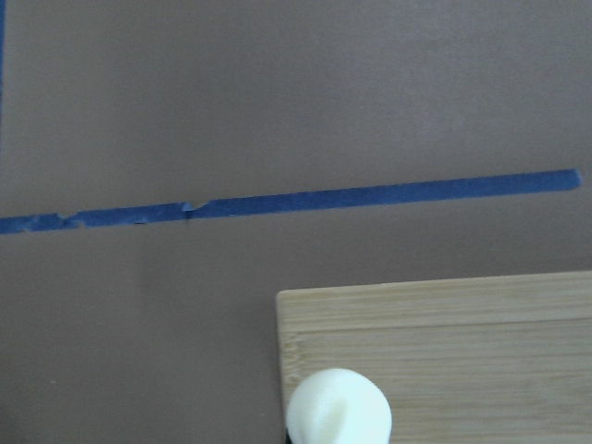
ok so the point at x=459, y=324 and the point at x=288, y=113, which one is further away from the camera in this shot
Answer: The point at x=288, y=113
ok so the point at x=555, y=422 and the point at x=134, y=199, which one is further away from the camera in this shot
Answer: The point at x=134, y=199
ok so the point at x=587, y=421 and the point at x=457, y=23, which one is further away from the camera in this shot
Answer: The point at x=457, y=23
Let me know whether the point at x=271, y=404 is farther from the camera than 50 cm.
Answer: No
